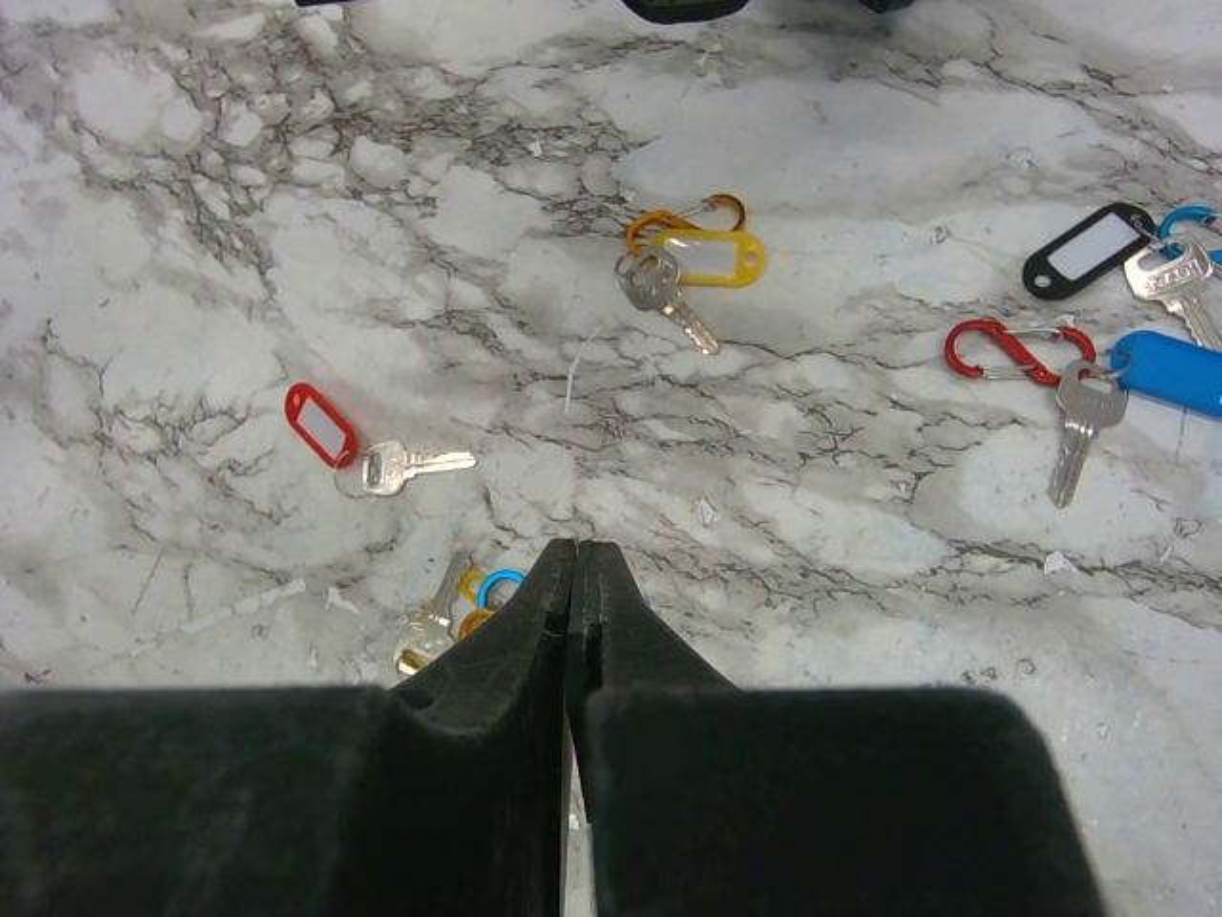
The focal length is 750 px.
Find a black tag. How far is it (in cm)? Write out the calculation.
Position in the image: (1117, 230)
Opposite edges: (1030, 291), (1145, 212)
Apparent size = √((1145 − 1030)² + (291 − 212)²) = 140 px
Real size ≈ 5.0 cm
Depth = focal length × real size ÷ apparent size = 750 × 5.0 ÷ 140 = 26.8 cm
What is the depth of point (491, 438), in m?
0.319
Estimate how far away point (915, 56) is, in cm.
32.1
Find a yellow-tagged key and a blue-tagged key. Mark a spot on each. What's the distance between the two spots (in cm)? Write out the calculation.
Yellow-tagged key: pixel (715, 256), depth ≈ 30.7 cm
Blue-tagged key: pixel (1173, 371), depth ≈ 25.8 cm
Offset across the image ≈ 16.1 cm
Depth offset = 30.7 − 25.8 = 4.9 cm
Distance = √(offset across the image² + depth offset²) = √(16.1² + 4.9²) = 16.8 cm
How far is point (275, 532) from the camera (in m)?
0.331
